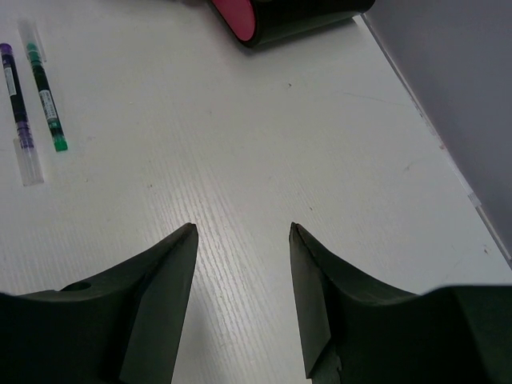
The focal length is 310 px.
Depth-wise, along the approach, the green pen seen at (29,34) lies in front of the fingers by 23.1 centimeters.
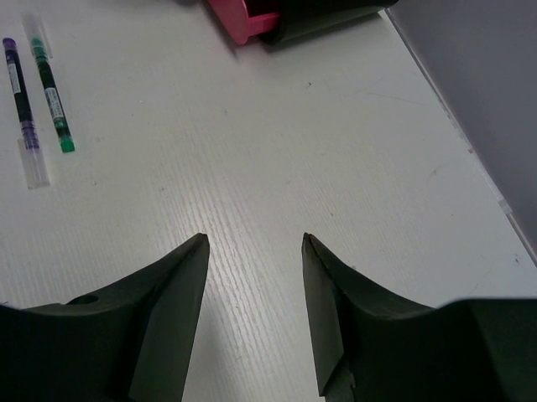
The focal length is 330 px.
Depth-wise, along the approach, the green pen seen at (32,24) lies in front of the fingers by 23.7 centimeters.
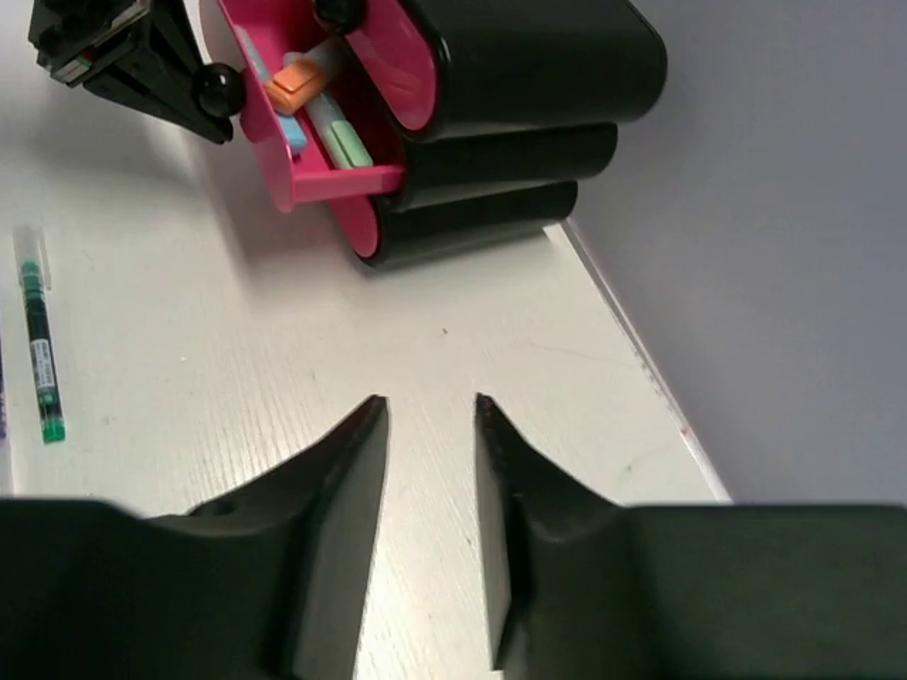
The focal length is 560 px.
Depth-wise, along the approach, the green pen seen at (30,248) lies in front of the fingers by 17.7 centimeters.
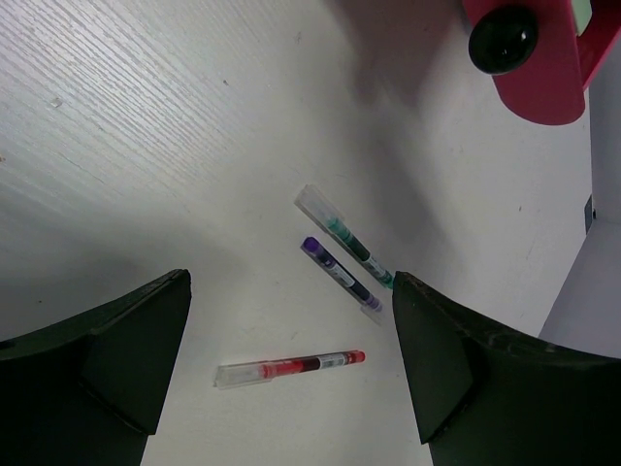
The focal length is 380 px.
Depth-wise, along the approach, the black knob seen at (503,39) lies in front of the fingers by 10.4 centimeters.
